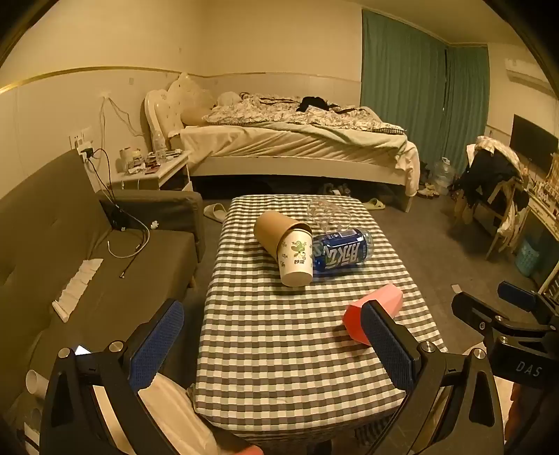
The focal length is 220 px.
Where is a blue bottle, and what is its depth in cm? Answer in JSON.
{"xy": [350, 247], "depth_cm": 36.6}
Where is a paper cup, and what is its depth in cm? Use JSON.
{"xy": [296, 247], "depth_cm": 35.5}
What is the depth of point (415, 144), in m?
2.609
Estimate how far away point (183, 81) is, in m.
1.538
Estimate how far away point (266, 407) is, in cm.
20.6
